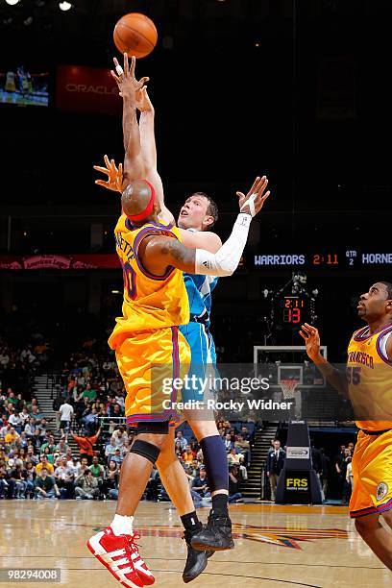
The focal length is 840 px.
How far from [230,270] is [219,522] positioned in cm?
147

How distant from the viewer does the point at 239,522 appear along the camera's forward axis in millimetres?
12508

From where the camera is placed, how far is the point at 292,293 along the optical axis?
26359 millimetres

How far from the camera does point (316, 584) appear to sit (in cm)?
695

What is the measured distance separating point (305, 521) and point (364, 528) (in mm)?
7535

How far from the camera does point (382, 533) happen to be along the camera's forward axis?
5.96 metres

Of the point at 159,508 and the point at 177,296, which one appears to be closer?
the point at 177,296

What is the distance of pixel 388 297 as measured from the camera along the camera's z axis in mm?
6434

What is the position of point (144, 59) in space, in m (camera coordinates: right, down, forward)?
(-1.74, -7.94, 28.38)

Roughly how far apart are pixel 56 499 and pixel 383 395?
12809 mm

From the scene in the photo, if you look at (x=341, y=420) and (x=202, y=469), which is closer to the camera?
(x=202, y=469)

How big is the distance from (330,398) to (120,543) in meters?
19.0

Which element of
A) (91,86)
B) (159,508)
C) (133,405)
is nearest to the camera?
(133,405)

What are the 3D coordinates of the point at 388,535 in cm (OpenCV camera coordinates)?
(137, 172, 597)

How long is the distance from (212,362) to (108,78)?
74.3 feet

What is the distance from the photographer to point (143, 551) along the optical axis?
353 inches

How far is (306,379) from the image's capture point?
1991 cm

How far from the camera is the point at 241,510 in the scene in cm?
1498

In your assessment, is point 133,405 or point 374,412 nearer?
point 133,405

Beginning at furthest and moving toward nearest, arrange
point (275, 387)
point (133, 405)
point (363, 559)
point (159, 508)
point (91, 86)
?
point (91, 86), point (275, 387), point (159, 508), point (363, 559), point (133, 405)

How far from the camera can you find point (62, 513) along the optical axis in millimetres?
13883

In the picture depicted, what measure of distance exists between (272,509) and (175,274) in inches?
452

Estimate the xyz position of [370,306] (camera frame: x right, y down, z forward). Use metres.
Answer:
(1.33, 0.09, 6.42)
